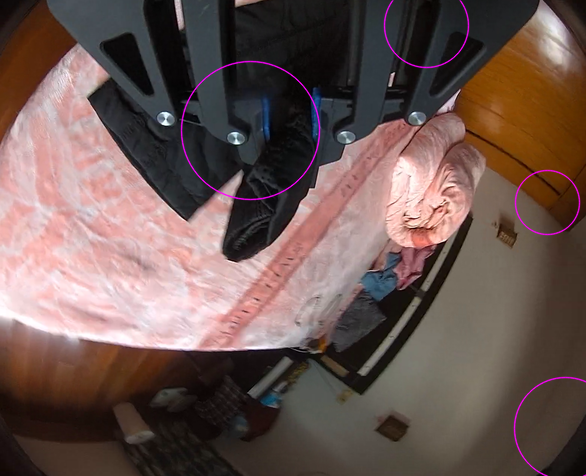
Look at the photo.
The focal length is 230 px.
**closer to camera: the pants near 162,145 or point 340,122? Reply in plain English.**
Looks like point 340,122.

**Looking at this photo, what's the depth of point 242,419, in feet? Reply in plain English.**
Depth: 4.5 feet.

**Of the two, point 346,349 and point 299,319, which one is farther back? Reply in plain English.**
Point 346,349 is more distant.

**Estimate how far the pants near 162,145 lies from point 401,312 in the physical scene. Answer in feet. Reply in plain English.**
Roughly 6.4 feet.

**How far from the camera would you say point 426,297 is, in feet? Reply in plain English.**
The depth is 5.6 feet.

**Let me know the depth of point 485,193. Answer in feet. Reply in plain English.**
Around 6.1 feet.

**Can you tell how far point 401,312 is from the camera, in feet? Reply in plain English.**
I'd estimate 5.6 feet.

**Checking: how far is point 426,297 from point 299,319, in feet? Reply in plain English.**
Somewhere around 4.5 feet.

